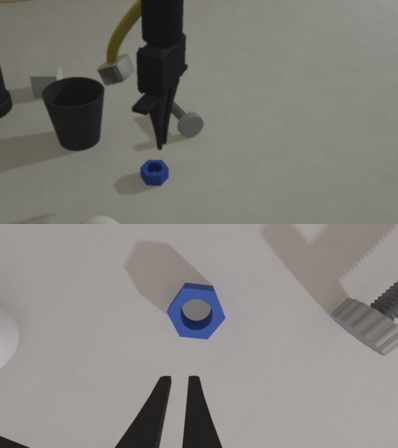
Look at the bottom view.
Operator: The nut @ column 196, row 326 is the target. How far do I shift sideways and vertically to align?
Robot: Approximately 0.6 centimeters right and 0.4 centimeters up.
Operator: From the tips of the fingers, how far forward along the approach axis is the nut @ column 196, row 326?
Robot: Approx. 5.2 centimeters.
